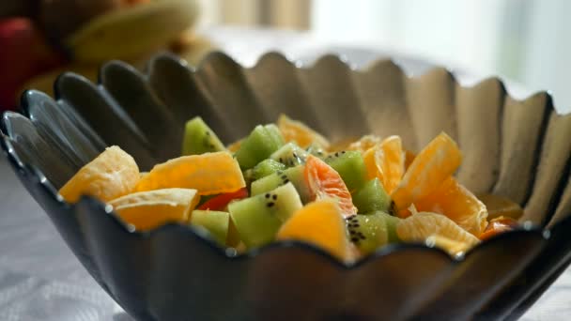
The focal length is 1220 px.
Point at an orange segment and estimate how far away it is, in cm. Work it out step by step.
Pixel: (196, 174)
Endpoints: (141, 178), (241, 172)
Apparent size = √((241 − 141)² + (178 − 172)²) = 100 px
True size ≈ 4.3 cm
Depth = focal length × true size ÷ apparent size = 1220 × 4.3 ÷ 100 = 52.5 cm
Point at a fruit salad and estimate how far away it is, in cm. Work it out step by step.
Pixel: (300, 191)
Endpoints: (70, 179), (517, 206)
Apparent size = √((517 − 70)² + (206 − 179)²) = 448 px
True size ≈ 18.9 cm
Depth = focal length × true size ÷ apparent size = 1220 × 18.9 ÷ 448 = 51.5 cm
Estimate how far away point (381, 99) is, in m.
0.65
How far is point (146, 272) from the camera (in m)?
0.44
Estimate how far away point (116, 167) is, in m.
0.52
